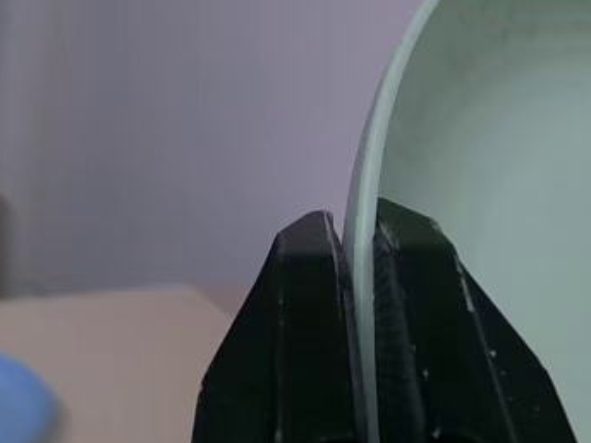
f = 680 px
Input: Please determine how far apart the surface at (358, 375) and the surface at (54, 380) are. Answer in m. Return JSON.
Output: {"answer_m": 0.628}
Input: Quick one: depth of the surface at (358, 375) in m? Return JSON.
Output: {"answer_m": 0.072}
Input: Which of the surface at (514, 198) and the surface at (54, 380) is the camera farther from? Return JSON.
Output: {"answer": "surface at (54, 380)"}
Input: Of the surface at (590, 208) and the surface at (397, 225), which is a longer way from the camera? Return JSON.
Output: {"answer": "surface at (590, 208)"}
